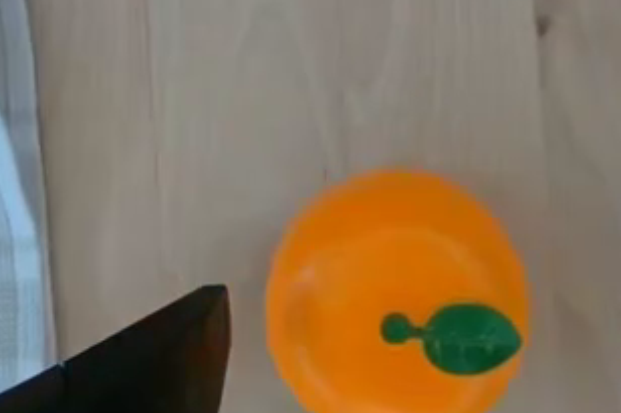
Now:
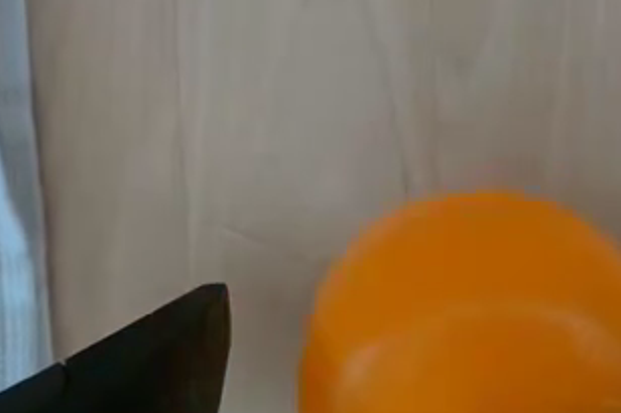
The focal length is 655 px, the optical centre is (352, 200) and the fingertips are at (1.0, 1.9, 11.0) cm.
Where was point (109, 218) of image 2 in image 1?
[100, 211]
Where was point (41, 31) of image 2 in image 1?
[45, 68]
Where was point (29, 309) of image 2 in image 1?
[37, 284]
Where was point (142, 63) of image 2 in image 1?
[125, 92]
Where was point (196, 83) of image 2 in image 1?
[168, 106]
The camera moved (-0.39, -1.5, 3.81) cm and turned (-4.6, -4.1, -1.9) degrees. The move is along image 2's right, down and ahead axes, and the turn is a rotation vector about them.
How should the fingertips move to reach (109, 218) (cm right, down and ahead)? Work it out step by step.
Match in image 1: (100, 211)
Lens distortion: small
Corrected for the turn = (100, 211) rotated by (4.6, 4.1, 1.9) degrees = (153, 151)
Disparity in y = 151 - 218 = -67 px
Pixels from centre = 151 - 200 = -49 px
Depth = (focal length * move down - pixels from centre * move ahead) / disparity = (655 * (-1.5) - (-49) * 3.81) / (-67) = (-982.5 - (-186.69)) / (-67) = -795.81 / (-67) = 11.9 cm
Right of the camera = (x - centre x) * depth / focal length = (109 - 352) * 11.9 / 655 = -4.4 cm
Down from the camera = (y - centre y) * depth / focal length = (218 - 200) * 11.9 / 655 = 0.3 cm
Offset = (right, down, depth) - fingertips = (-4.4, 0.3, 11.9) - (1.0, 1.9, 11.0) = (-5.4, -1.6, 0.9) cm
Between the fingers? no
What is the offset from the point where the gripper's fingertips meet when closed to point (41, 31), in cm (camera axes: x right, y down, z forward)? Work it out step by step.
Match in image 1: (45, 68)
Lens distortion: small
Corrected for the turn = (45, 68) rotated by (4.6, 4.1, 1.9) degrees = (100, 8)
Disparity in x = 100 - 41 = 59 px
Pixels from centre = 100 - 352 = -252 px
Depth = (focal length * move right - pixels from centre * move ahead) / disparity = (655 * (-0.39) - (-252) * 3.81) / 59 = (-255.45 - (-960.12)) / 59 = 704.67 / 59 = 11.9 cm
Right of the camera = (x - centre x) * depth / focal length = (41 - 352) * 11.9 / 655 = -5.7 cm
Down from the camera = (y - centre y) * depth / focal length = (31 - 200) * 11.9 / 655 = -3.1 cm
Offset = (right, down, depth) - fingertips = (-5.7, -3.1, 11.9) - (1.0, 1.9, 11.0) = (-6.7, -5.0, 0.9) cm
Between the fingers? no
